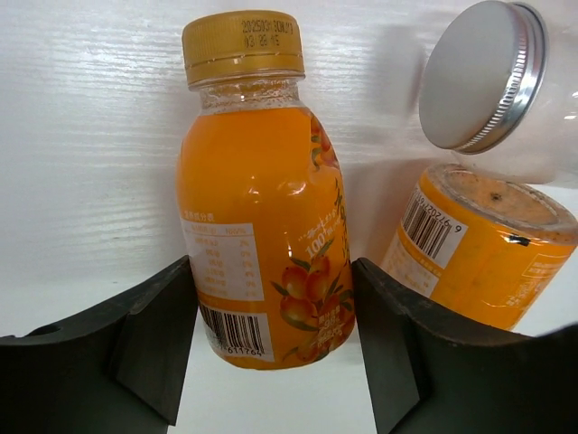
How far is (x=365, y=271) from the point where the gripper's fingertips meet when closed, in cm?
4.1

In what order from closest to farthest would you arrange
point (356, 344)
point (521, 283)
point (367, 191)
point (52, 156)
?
point (521, 283), point (52, 156), point (367, 191), point (356, 344)

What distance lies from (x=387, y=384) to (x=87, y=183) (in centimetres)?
14.5

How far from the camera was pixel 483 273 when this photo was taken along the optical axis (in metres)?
0.13

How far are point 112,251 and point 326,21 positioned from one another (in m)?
0.14

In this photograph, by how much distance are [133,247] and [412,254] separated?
128 mm

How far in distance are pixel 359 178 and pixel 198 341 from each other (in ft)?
0.40

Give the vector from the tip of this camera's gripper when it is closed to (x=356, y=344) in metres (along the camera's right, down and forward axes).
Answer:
(0.045, 0.058, 0.065)

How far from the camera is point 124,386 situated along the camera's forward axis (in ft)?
0.27

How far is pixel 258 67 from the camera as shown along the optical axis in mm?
110

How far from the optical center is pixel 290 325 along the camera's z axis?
0.383ft

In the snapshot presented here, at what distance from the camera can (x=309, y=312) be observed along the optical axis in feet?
0.39

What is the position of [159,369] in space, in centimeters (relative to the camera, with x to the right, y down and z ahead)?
(-3.8, 4.2, 10.1)

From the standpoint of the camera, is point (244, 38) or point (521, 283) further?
point (521, 283)

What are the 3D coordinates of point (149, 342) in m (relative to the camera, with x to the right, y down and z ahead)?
(-0.038, 0.032, 0.095)

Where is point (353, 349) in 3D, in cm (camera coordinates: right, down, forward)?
(3.8, 7.8, 21.5)

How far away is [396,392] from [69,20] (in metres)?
0.17

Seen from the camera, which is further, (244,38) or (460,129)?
(460,129)

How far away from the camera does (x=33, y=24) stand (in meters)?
0.13

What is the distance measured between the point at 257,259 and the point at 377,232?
99 millimetres

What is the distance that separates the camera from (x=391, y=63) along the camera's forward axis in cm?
16.5

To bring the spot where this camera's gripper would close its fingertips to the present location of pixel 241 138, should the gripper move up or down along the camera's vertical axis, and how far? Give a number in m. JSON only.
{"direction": "up", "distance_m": 0.043}

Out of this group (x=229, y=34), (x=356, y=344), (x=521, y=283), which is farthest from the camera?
(x=356, y=344)

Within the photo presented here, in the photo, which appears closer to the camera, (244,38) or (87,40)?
(244,38)

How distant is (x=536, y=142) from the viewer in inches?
4.96

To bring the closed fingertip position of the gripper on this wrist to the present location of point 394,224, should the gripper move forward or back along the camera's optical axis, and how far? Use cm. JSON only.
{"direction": "forward", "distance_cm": 4.3}

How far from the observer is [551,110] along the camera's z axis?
120 millimetres
